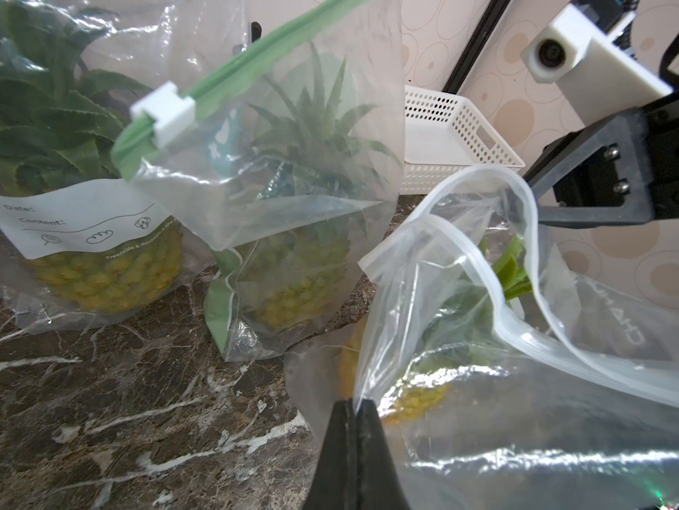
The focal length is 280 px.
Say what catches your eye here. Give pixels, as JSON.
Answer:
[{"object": "yellow pineapple", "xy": [415, 397]}]

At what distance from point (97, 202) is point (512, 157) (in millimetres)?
720

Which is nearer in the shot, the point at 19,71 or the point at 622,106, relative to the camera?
the point at 19,71

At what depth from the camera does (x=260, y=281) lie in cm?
23.6

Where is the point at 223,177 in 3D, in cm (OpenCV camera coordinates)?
(-4.1, -2.6, 10.2)

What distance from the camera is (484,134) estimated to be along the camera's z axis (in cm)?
67.9

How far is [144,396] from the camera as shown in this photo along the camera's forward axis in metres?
0.268

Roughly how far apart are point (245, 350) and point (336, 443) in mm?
246

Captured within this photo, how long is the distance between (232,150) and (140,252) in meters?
0.181

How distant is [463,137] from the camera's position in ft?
2.391

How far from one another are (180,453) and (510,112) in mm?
885

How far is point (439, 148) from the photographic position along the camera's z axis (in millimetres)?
695

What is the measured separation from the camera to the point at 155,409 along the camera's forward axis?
26.5 centimetres

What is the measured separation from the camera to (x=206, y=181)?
97mm

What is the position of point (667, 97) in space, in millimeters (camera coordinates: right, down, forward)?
(192, -86, 157)

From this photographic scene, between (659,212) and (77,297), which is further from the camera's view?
(77,297)

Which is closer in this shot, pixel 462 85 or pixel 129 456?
pixel 129 456

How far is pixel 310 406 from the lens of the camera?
0.988 feet
